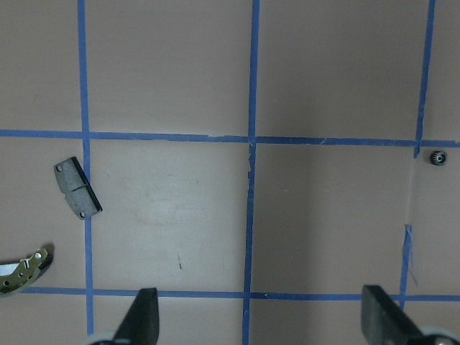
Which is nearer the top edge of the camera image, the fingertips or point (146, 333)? the fingertips
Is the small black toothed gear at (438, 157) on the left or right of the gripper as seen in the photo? right
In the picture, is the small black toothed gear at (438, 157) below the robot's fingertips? no
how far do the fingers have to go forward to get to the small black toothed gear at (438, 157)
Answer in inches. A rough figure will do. about 13in
